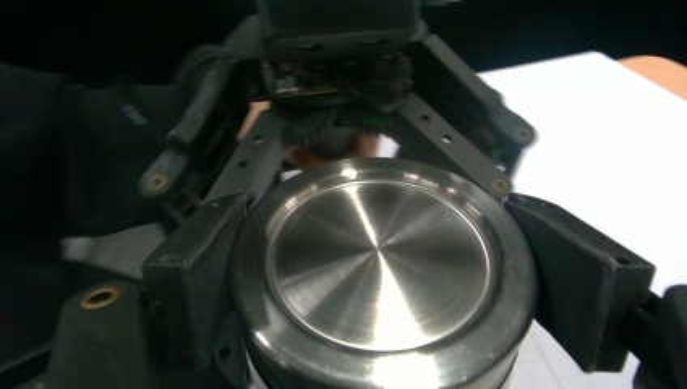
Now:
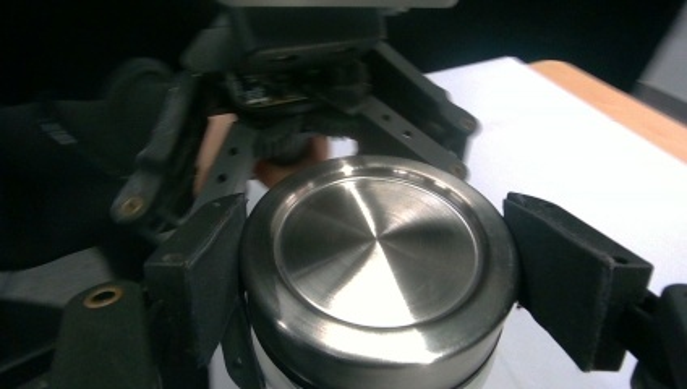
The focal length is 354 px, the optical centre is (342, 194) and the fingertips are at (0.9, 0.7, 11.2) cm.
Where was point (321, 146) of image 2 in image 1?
[367, 141]
